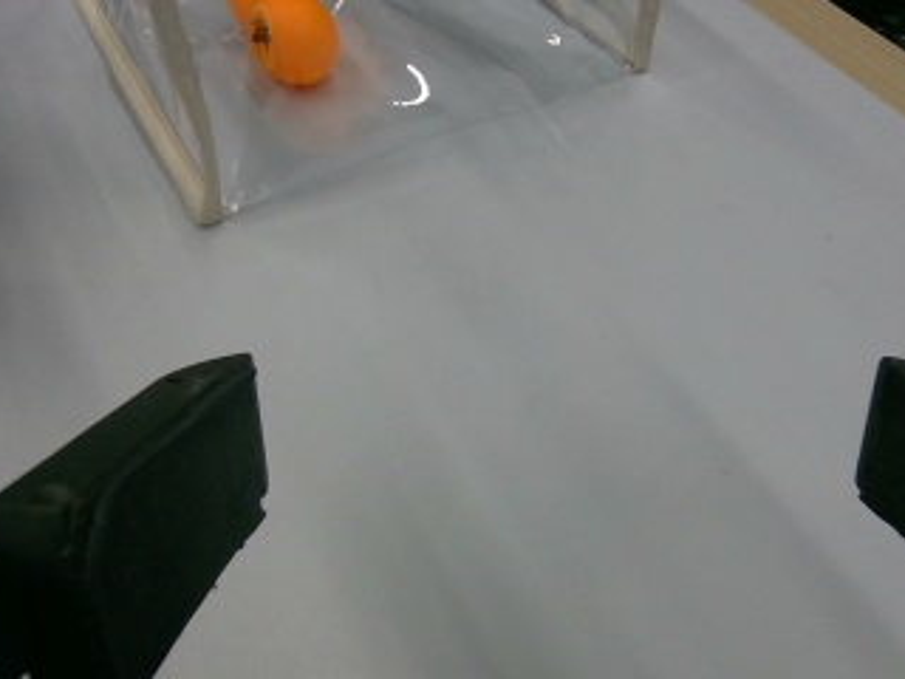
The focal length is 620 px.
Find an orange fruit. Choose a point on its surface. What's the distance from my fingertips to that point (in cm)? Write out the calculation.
Where the fingertips would meet: at (556, 374), depth ≈ 11.2 cm
Orange fruit: at (289, 38), depth ≈ 28.0 cm
Ahead = object depth − fingertip depth = 28.0 − 11.2 = 16.8 cm
Right of the fingertips ≈ -10.9 cm
Down from the fingertips ≈ -14.4 cm
Straight-line distance = √(ahead² + right² + down²) = √(16.8² + (-10.9)² + (-14.4)²) = 24.7 cm
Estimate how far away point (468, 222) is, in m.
0.26
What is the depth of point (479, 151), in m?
0.29
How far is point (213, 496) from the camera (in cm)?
7.2
